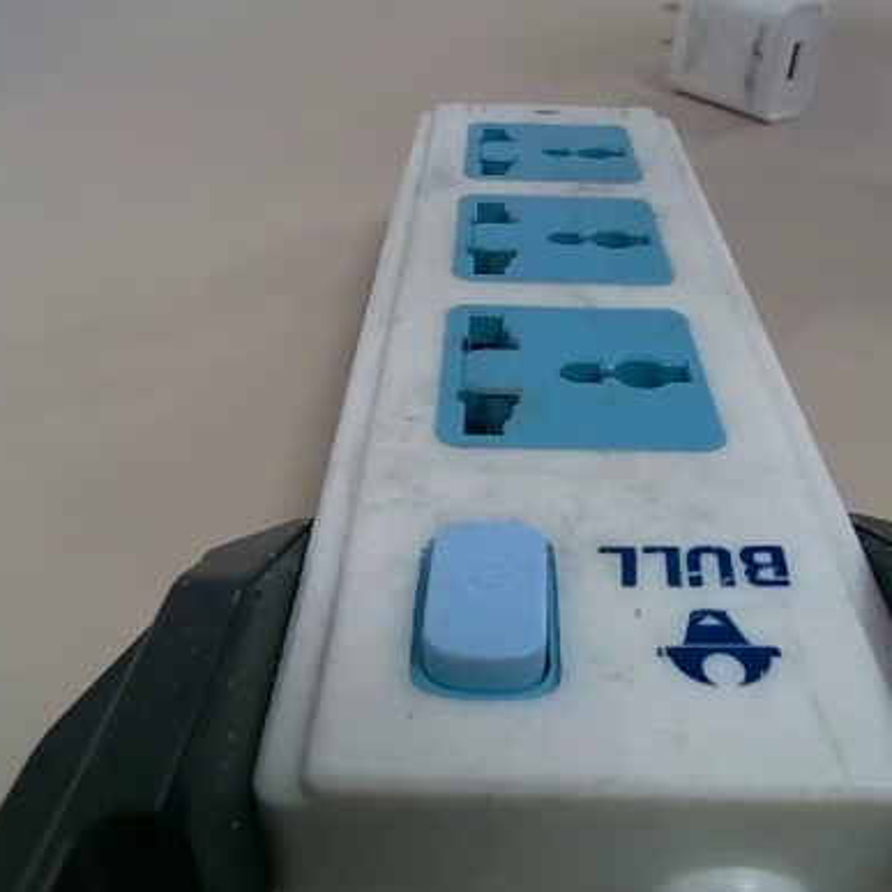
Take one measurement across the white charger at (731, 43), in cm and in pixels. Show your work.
Actual span ≈ 4.6 cm
Edges: (675, 28), (817, 66)
Span in the image = sqrt((817 - 675)^2 + (66 - 28)^2) = 147 px
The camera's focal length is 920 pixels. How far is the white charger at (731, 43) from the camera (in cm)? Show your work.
Depth = focal length * actual span / span in the image = 920 * 4.6 / 147 = 28.8 cm
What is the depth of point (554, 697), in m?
0.075
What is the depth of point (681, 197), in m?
0.162
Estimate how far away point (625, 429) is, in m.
0.104
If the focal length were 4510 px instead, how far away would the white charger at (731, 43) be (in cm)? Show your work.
Depth = focal length * actual span / span in the image = 4510 * 4.6 / 147 = 141.1 cm
